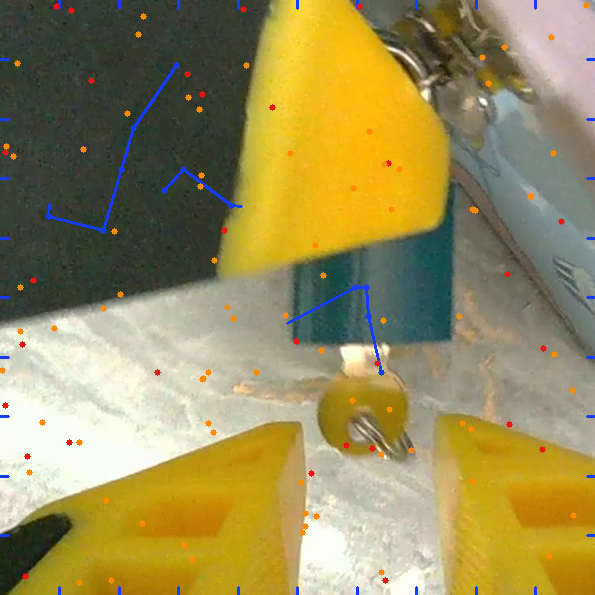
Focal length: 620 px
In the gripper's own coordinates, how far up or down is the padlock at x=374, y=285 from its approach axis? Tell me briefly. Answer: You need 2.6 centimetres up.
